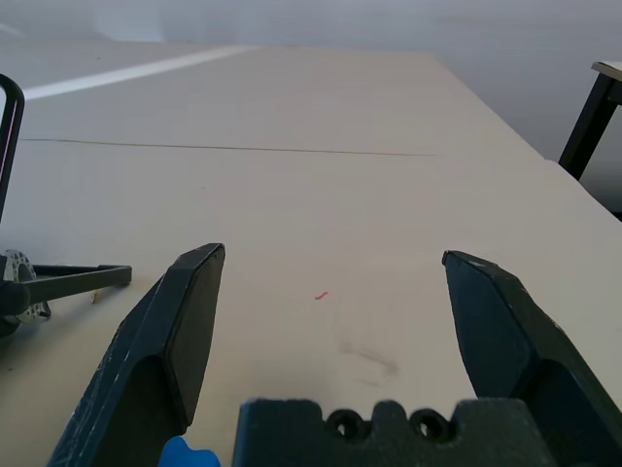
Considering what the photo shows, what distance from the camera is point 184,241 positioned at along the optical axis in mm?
263

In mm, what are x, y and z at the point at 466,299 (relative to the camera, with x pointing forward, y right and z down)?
(107, 45, 19)

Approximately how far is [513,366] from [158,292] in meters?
0.081

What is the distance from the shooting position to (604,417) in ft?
0.213

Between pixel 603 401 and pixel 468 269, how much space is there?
0.045 metres

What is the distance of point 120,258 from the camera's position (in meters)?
0.249

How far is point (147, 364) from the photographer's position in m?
0.072

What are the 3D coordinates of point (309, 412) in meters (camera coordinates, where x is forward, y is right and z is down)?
(0.062, 0.001, 0.029)

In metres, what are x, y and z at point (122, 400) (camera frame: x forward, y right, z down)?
(0.065, -0.031, 0.029)

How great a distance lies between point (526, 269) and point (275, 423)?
24.2cm

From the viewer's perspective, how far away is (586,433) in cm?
6.8

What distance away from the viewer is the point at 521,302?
0.089m

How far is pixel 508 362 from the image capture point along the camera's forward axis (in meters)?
0.085

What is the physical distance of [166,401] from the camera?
0.260 ft

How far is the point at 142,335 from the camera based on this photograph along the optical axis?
7.6 centimetres
